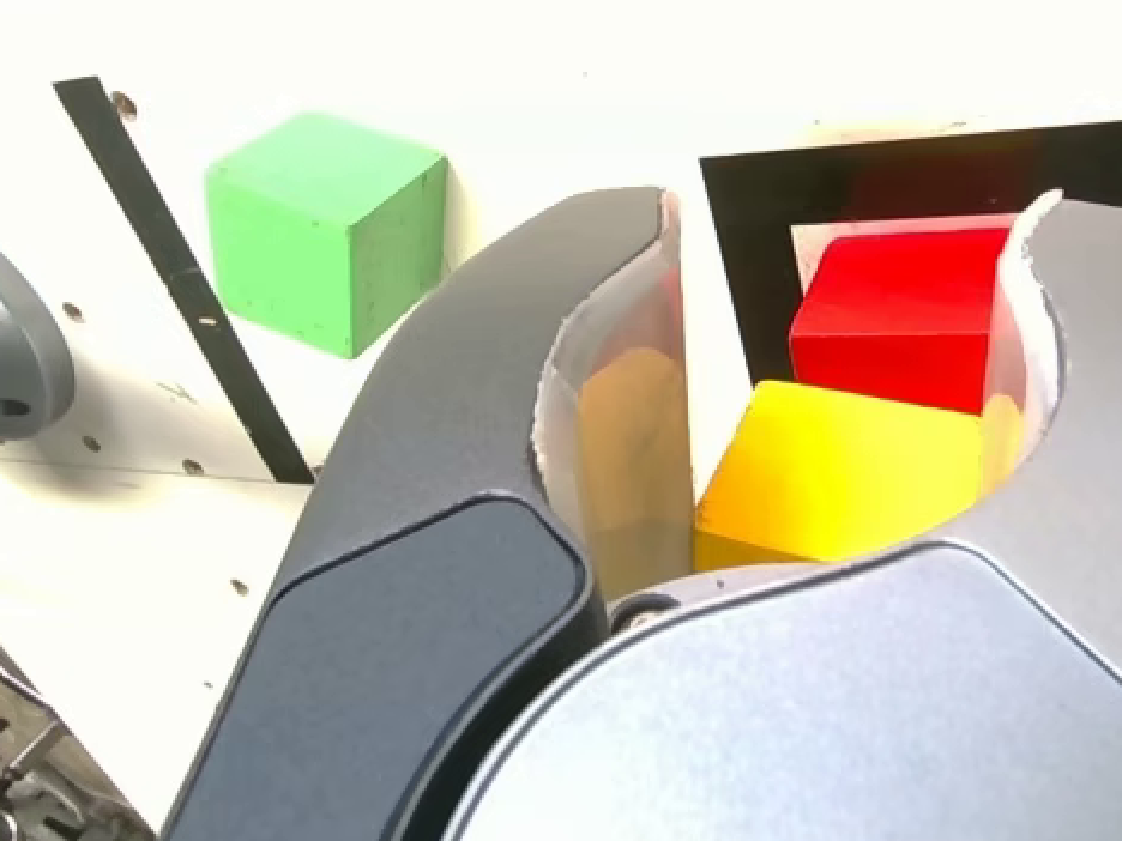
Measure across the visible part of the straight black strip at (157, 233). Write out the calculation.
True size ≈ 14.8 cm
Edges: (74, 79), (294, 483)
Size in pixels = √((294 - 74)² + (483 - 79)²) = 460 px
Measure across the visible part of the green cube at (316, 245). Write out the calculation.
True size ≈ 5.4 cm
Edges: (288, 334), (355, 124)
Size in pixels = √((355 - 288)² + (334 - 124)²) = 220 px
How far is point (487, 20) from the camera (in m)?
0.210
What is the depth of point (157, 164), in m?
0.269
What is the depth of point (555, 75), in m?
0.211
